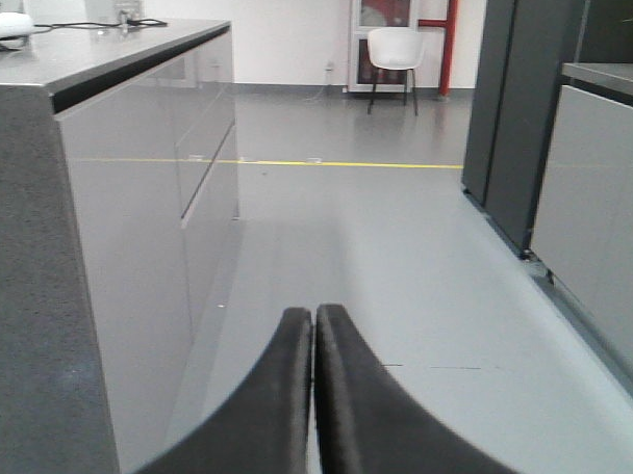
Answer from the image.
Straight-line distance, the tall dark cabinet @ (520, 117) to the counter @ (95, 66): 1.96 meters.
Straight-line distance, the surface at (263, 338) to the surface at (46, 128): 1.16 meters.
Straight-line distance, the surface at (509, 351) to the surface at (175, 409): 1.03 meters.
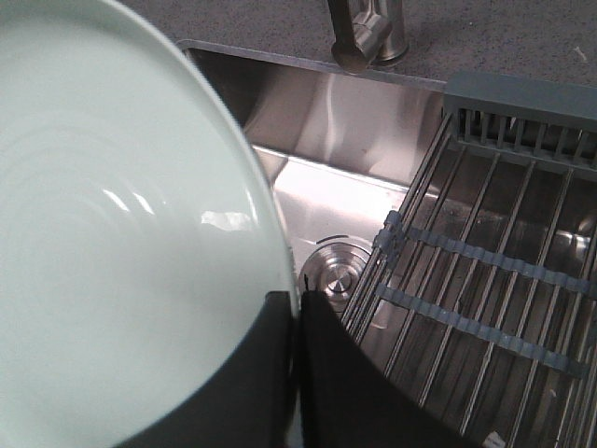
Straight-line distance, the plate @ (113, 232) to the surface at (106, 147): 0.03 meters.
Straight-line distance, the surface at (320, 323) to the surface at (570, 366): 0.36 meters.
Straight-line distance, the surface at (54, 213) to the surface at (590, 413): 0.34 meters.
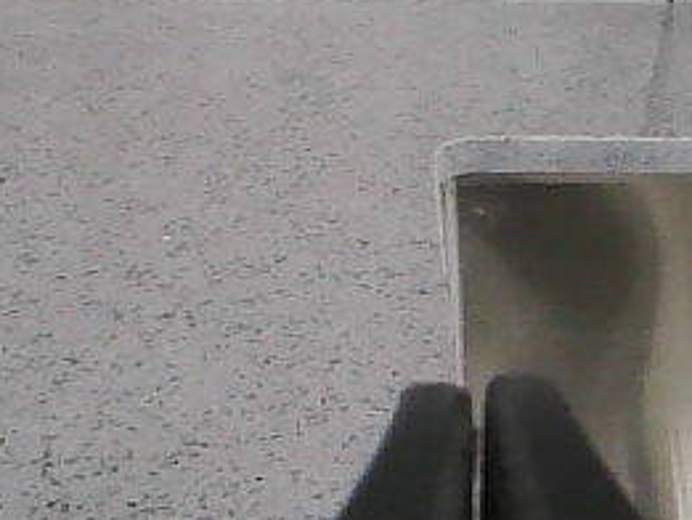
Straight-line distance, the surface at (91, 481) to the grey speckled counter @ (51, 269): 0.10 meters.
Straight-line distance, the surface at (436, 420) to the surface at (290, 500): 0.20 meters.
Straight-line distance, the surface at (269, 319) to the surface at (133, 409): 0.05 meters.
